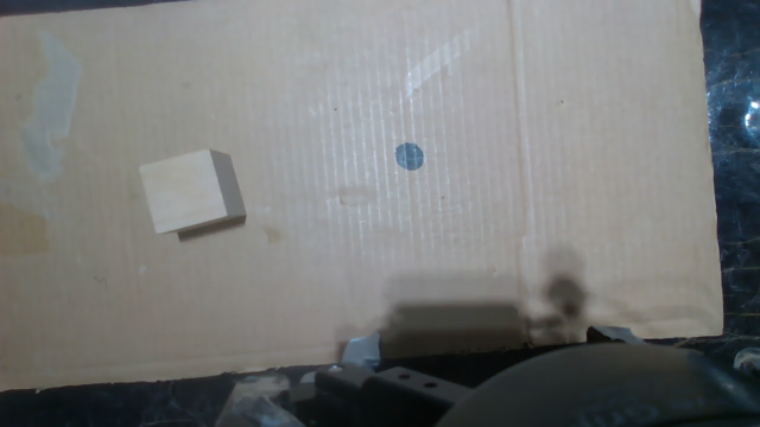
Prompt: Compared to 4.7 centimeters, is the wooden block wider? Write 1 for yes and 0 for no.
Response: 1

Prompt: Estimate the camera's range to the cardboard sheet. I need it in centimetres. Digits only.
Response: 41.7

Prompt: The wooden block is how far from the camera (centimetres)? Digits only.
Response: 36.8

